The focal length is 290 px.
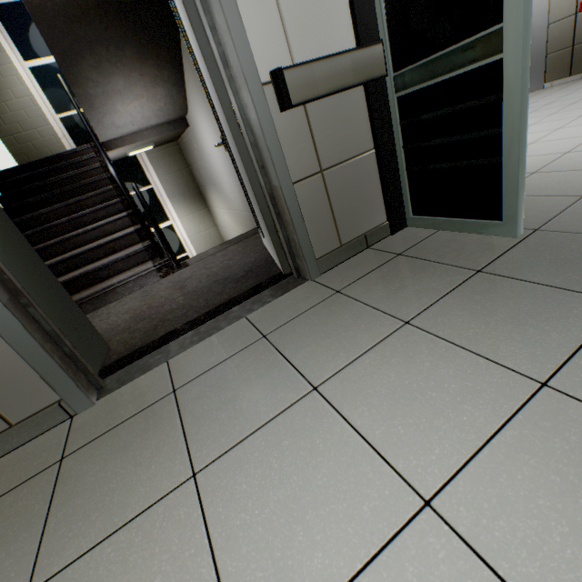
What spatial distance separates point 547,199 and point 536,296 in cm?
111

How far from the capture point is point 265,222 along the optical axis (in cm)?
195

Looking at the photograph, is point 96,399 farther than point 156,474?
Yes

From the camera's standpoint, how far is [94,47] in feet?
11.2

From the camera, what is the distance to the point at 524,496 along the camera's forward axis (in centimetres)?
65

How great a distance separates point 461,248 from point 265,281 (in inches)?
50.1

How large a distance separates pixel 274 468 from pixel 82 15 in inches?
182

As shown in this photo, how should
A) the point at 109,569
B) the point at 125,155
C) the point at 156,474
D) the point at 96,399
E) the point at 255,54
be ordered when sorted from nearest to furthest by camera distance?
the point at 109,569, the point at 156,474, the point at 255,54, the point at 96,399, the point at 125,155

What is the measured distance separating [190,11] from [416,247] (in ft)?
5.79

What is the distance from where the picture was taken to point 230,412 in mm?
1153

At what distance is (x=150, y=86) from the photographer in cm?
422

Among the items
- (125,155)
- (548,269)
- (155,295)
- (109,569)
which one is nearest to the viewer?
(109,569)

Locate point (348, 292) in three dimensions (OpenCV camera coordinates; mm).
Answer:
(327, 8, 1650)

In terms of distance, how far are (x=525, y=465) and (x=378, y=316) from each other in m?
0.75

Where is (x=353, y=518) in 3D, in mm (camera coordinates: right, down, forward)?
(154, 563, 720)

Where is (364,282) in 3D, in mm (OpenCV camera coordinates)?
(425, -50, 1690)

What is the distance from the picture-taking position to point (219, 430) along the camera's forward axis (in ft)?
3.59

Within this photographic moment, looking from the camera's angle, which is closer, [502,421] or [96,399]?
[502,421]

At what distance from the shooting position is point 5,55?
514 cm

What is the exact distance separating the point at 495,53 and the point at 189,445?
2.08m

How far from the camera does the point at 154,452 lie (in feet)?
3.62

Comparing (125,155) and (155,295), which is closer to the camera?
(155,295)

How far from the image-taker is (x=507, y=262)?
142 centimetres
